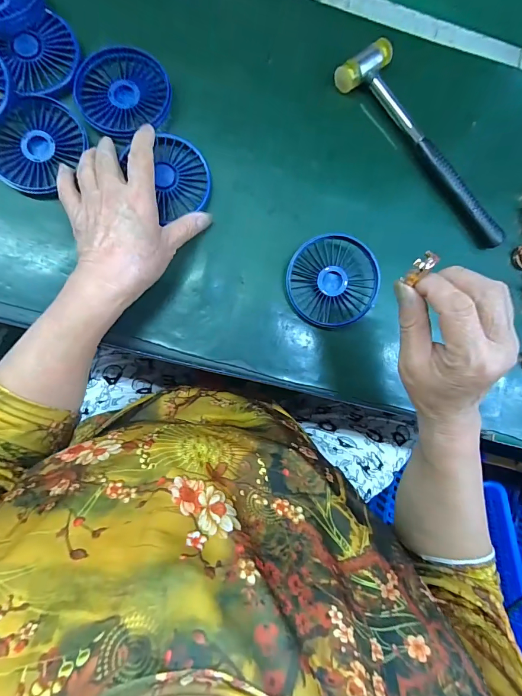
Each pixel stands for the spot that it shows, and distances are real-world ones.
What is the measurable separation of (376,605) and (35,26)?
0.54m

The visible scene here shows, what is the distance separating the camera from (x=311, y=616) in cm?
18.5

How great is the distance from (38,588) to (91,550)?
0.03 meters

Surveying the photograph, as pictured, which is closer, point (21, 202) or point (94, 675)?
point (94, 675)

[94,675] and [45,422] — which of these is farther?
[45,422]

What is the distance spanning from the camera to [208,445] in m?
0.27

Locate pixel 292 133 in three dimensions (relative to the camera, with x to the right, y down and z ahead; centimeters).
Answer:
(3.2, -21.9, 36.2)

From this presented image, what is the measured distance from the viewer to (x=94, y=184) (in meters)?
0.29

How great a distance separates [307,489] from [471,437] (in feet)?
0.45

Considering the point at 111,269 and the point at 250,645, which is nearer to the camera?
the point at 250,645

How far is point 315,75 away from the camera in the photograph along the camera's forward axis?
0.37 meters

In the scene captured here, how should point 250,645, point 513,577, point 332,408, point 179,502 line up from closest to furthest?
point 250,645 → point 179,502 → point 332,408 → point 513,577

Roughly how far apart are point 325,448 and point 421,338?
343mm

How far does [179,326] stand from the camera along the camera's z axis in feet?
1.12

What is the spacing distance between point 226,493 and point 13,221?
31.4cm

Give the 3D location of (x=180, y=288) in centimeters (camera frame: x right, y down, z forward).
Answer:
(-7.8, -5.7, 34.3)

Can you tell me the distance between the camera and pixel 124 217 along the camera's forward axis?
278 millimetres

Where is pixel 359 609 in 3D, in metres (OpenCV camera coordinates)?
(0.056, 0.148, 0.201)

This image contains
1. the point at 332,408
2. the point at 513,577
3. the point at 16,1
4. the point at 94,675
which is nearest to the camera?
the point at 94,675

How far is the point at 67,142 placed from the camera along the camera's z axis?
0.33 m

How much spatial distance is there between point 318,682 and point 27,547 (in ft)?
0.50

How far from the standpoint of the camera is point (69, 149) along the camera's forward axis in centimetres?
33.3

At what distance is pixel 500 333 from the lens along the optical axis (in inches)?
8.72
